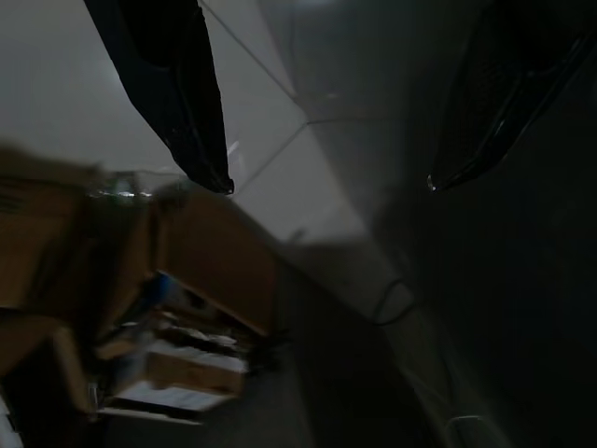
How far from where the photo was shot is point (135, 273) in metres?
0.762

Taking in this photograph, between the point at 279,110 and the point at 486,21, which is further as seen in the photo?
the point at 279,110

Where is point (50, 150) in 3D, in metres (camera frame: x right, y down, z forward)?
(-0.573, -0.187, 0.845)

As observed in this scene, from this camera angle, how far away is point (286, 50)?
0.772 m

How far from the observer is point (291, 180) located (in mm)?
989

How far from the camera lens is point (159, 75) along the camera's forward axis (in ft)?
0.218

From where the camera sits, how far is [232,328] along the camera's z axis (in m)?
0.803

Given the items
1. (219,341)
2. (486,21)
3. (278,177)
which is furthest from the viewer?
(278,177)

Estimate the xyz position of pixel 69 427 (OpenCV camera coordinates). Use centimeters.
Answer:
(-51.9, 44.5, 82.9)

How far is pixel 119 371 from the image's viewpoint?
78.3 centimetres

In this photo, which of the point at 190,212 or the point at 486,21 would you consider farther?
the point at 190,212

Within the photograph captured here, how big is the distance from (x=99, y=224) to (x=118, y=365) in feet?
1.149

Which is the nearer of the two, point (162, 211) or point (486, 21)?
point (486, 21)

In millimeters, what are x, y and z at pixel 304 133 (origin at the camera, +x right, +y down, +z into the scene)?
(15, -243, 909)

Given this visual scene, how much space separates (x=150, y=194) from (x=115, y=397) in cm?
46.3

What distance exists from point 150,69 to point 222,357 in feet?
2.617

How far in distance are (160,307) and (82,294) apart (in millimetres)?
231

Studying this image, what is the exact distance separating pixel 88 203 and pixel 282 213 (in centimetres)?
48.8

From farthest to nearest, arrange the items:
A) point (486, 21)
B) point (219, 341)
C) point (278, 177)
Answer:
1. point (278, 177)
2. point (219, 341)
3. point (486, 21)

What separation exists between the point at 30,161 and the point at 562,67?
1.042 meters

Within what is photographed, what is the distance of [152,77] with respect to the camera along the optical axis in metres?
0.067

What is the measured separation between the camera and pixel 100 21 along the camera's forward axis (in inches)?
2.41

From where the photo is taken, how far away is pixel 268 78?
805 mm
